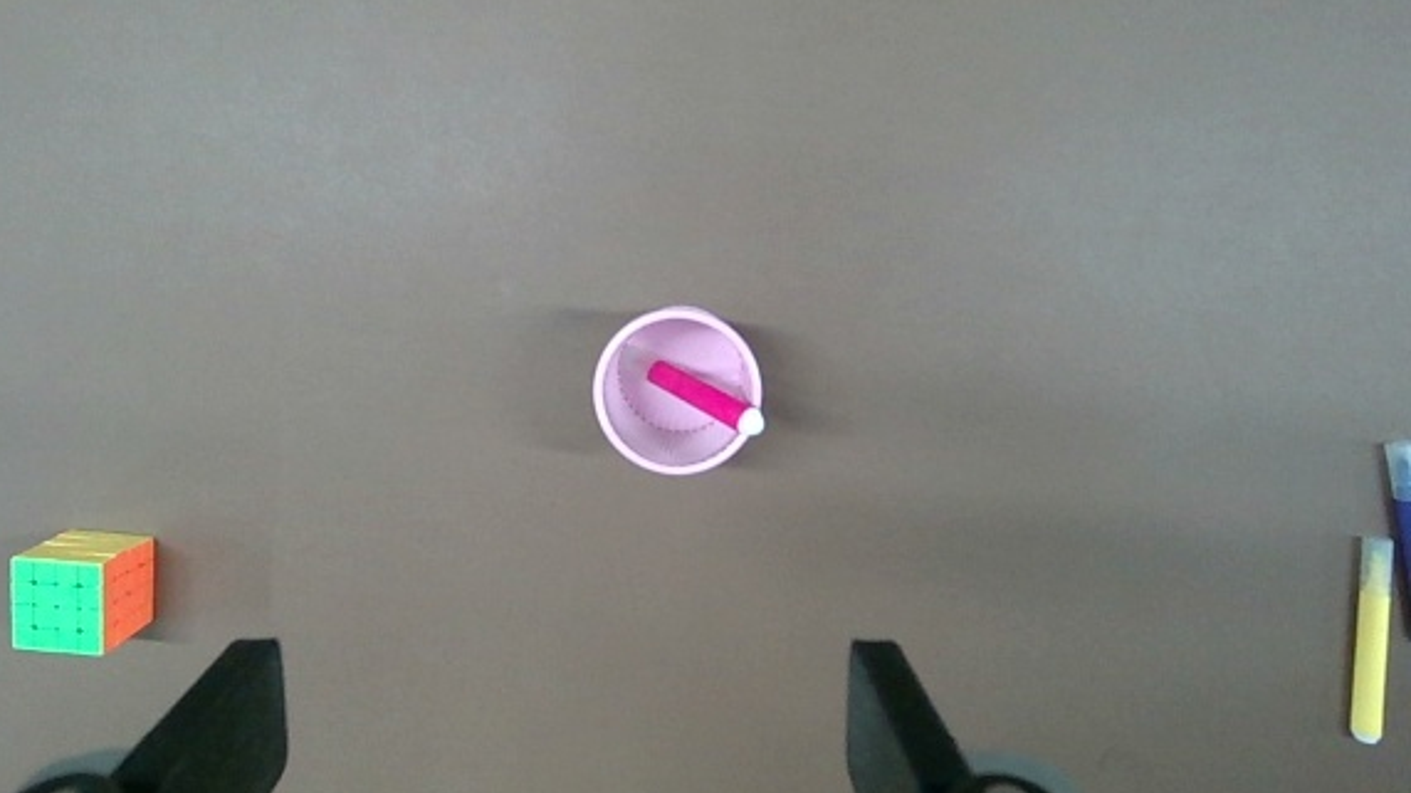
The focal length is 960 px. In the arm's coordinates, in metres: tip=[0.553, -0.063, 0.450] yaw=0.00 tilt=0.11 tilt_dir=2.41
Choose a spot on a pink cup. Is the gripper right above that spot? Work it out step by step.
Pink cup: pixel (665, 436)
Where the gripper would land: (668, 428)
Gap right in the image ≈ -0.001 m
Gap up in the image ≈ -0.004 m
Image right, in the arm's axes = (cos(yaw), sin(yaw)) = (cos(0.00), sin(0.00)) = (1.000, 0.000)
Image up, in the arm's axes = (-sin(yaw), cos(yaw)) = (0.000, 1.000)
Move = gap right · image right + gap up · image up = -0.001 · (1.000, 0.000) + (-0.004) · (0.000, 1.000) = (-0.001, -0.004) m
Goal = tip + move = (0.553, -0.063) + (-0.001, -0.004) = (0.552, -0.067) m
Distance to move = √((-0.001)² + (-0.004)²) = 0.004 m
Lined up (within 0.02 m)? 0.004 < 0.02, so yes
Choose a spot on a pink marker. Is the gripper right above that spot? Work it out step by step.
Pink marker: pixel (700, 394)
Where the gripper would land: (668, 428)
Gap right in the image ≈ 0.021 m
Gap up in the image ≈ 0.026 m
Image right, in the arm's axes = (cos(yaw), sin(yaw)) = (cos(0.00), sin(0.00)) = (1.000, 0.000)
Image up, in the arm's axes = (-sin(yaw), cos(yaw)) = (0.000, 1.000)
Move = gap right · image right + gap up · image up = 0.021 · (1.000, 0.000) + 0.026 · (0.000, 1.000) = (0.021, 0.026) m
Goal = tip + move = (0.553, -0.063) + (0.021, 0.026) = (0.574, -0.037) m
Distance to move = √(0.021² + 0.026²) = 0.033 m
Lined up (within 0.02 m)? 0.033 ≥ 0.02, so no
